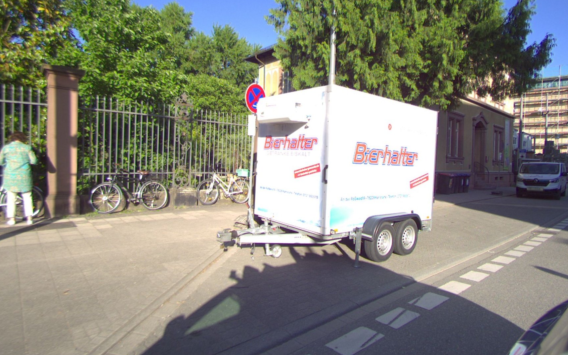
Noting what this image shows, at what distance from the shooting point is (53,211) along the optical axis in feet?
22.5

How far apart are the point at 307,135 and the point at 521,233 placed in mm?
6328

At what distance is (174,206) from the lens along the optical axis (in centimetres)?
854

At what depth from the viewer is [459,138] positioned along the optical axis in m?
21.0

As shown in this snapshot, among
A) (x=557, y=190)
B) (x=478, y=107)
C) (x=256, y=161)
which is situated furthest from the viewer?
(x=478, y=107)

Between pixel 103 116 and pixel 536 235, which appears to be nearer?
pixel 536 235

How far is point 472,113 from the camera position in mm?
21701

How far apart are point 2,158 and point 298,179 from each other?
5.60m

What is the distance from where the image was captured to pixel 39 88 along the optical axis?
6.83 meters

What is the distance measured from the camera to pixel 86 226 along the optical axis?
20.2 ft

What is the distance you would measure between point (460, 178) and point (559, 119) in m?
61.8

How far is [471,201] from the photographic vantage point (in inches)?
559

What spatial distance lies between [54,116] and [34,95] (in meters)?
2.16

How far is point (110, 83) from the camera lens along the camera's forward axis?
8.51 m

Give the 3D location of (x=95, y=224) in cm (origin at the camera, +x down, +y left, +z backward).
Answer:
(87, 366, -630)

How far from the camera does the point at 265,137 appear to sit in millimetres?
5790

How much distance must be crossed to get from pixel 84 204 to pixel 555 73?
79245 mm

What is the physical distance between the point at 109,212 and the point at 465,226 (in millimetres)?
8585

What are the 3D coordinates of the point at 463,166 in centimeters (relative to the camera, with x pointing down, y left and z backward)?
(-66, -1124, -2094)

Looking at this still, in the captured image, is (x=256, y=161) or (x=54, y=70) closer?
(x=256, y=161)

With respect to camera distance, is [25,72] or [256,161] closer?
[256,161]

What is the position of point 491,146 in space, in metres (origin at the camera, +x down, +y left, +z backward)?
(-2.19, -15.24, -24.53)

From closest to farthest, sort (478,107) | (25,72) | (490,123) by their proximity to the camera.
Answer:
(25,72) < (478,107) < (490,123)
